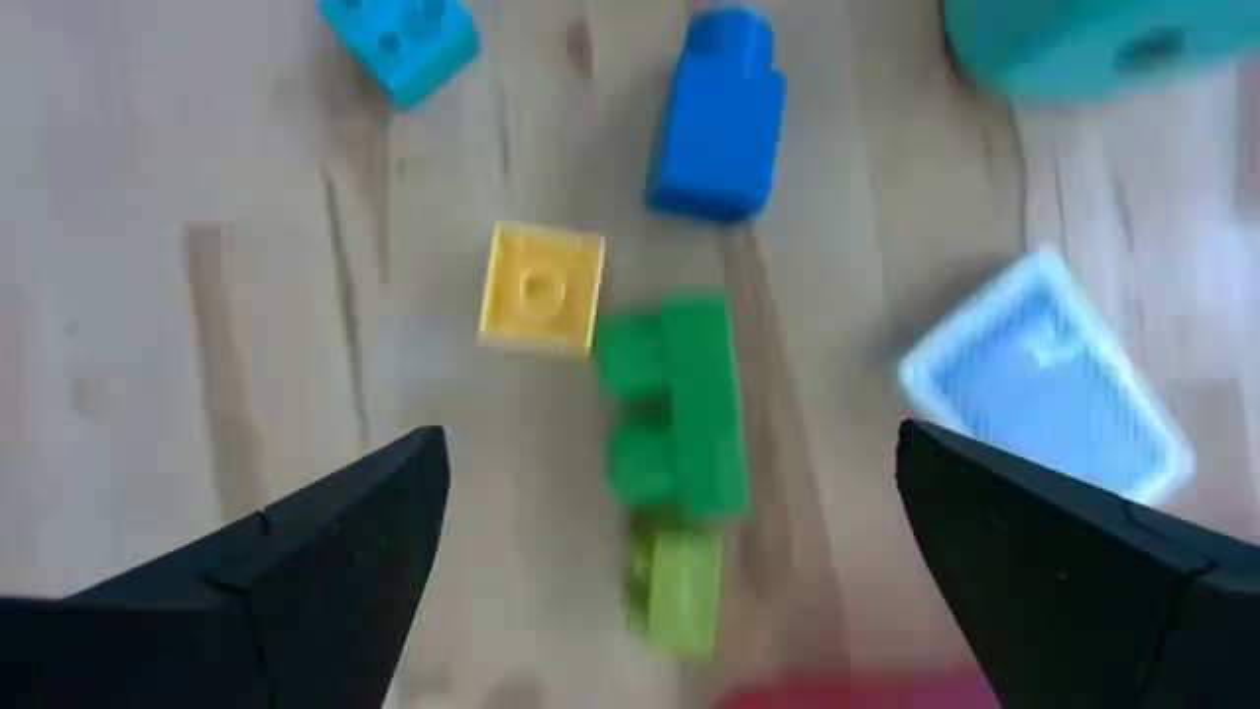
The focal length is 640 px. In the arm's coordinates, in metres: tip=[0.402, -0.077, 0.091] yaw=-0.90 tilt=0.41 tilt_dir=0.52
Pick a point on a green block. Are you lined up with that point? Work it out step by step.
Green block: at (670, 426)
Going straight down, the gripper lands at: (645, 426)
Error right in the image ≈ 0.006 m
Error up in the image ≈ 0.000 m
Image right, in the arm's axes = (cos(yaw), sin(yaw)) = (cos(-0.90), sin(-0.90)) = (0.622, -0.783)
Image up, in the arm's axes = (-sin(yaw), cos(yaw)) = (0.783, 0.622)
Move = error right × image right + error up × image up = 0.006 × (0.622, -0.783) + 0.000 × (0.783, 0.622) = (0.004, -0.005) m
Goal = tip + move = (0.402, -0.077) + (0.004, -0.005) = (0.406, -0.082) m
Length of the move = √(0.004² + (-0.005)²) = 0.006 m
Lined up (within 0.02 m)? 0.006 < 0.02, so yes
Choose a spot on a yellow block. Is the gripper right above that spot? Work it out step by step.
Yellow block: at (540, 286)
Going straight down, the gripper lands at: (645, 426)
Error right in the image ≈ -0.031 m
Error up in the image ≈ 0.040 m
Image right, in the arm's axes = (cos(yaw), sin(yaw)) = (cos(-0.90), sin(-0.90)) = (0.622, -0.783)
Image up, in the arm's axes = (-sin(yaw), cos(yaw)) = (0.783, 0.622)
Move = error right × image right + error up × image up = -0.031 × (0.622, -0.783) + 0.040 × (0.783, 0.622) = (0.012, 0.049) m
Goal = tip + move = (0.402, -0.077) + (0.012, 0.049) = (0.414, -0.028) m
Length of the move = √(0.012² + 0.049²) = 0.050 m
Lined up (within 0.02 m)? 0.050 ≥ 0.02, so no
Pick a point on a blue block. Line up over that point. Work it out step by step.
Blue block: at (713, 115)
Going straight down, the gripper lands at: (645, 426)
Error right in the image ≈ 0.018 m
Error up in the image ≈ 0.087 m
Image right, in the arm's axes = (cos(yaw), sin(yaw)) = (cos(-0.90), sin(-0.90)) = (0.622, -0.783)
Image up, in the arm's axes = (-sin(yaw), cos(yaw)) = (0.783, 0.622)
Move = error right × image right + error up × image up = 0.018 × (0.622, -0.783) + 0.087 × (0.783, 0.622) = (0.079, 0.040) m
Goal = tip + move = (0.402, -0.077) + (0.079, 0.040) = (0.481, -0.037) m
Length of the move = √(0.079² + 0.040²) = 0.089 m
Lined up to begin with (within 0.02 m)? 0.089 ≥ 0.02, so no
